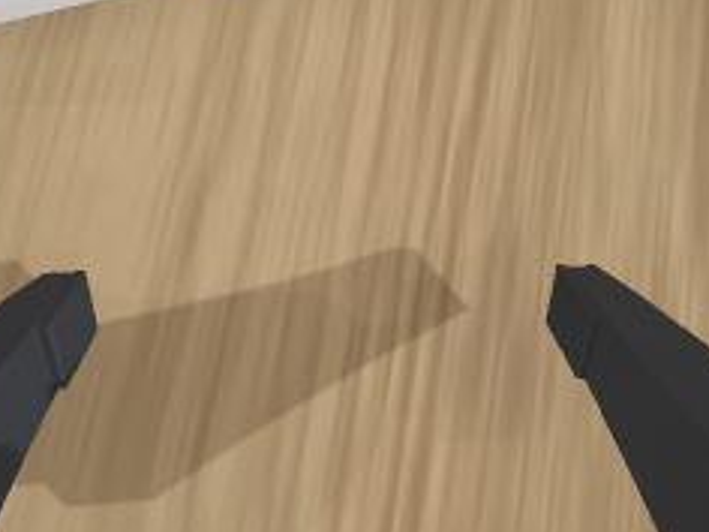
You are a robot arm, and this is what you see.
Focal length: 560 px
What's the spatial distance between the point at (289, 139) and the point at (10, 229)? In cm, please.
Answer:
about 6.8 centimetres
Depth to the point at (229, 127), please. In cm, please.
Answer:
about 13.2 centimetres
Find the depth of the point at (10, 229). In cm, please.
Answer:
about 12.6 centimetres
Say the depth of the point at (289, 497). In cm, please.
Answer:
about 13.9 centimetres
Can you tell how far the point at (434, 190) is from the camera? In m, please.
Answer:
about 0.141 metres
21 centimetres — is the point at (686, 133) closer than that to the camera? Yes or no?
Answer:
yes
